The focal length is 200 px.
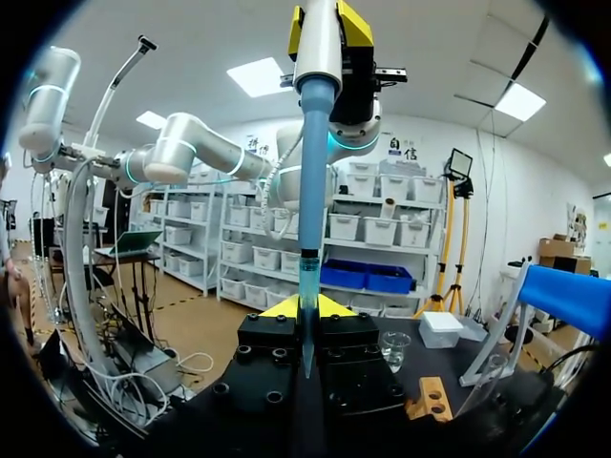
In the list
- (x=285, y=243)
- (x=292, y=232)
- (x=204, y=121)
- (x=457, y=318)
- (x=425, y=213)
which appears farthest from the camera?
(x=204, y=121)

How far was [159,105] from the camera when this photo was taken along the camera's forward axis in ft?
6.93

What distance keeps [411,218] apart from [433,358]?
56.83 inches

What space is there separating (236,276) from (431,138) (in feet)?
10.03

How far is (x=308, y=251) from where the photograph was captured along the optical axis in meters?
0.08

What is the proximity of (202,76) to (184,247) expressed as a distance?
234.8 cm

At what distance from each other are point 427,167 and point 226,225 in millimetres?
2488

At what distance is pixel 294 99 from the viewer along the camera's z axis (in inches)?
87.72

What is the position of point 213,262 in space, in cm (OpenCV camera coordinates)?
(-132.5, 54.0, 251.6)

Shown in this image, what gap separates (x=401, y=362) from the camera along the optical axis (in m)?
0.32

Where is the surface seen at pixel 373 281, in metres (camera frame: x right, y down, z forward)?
(0.564, 0.505, 1.665)

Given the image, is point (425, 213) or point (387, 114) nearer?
point (425, 213)

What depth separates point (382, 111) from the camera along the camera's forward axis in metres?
2.20

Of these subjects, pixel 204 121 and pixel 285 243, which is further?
pixel 204 121

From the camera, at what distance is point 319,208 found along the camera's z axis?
81 mm

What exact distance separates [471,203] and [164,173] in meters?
2.77

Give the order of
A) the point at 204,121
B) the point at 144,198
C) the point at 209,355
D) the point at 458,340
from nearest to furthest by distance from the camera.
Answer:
the point at 458,340, the point at 209,355, the point at 204,121, the point at 144,198

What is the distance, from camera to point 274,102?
91.08 inches

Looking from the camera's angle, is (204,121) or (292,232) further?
(204,121)

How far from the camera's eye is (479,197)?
6.014 ft

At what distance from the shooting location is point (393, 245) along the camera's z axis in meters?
1.67

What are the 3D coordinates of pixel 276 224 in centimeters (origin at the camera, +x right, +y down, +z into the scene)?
(-33.2, 1.0, 199.2)

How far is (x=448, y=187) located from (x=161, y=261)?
400.9 cm
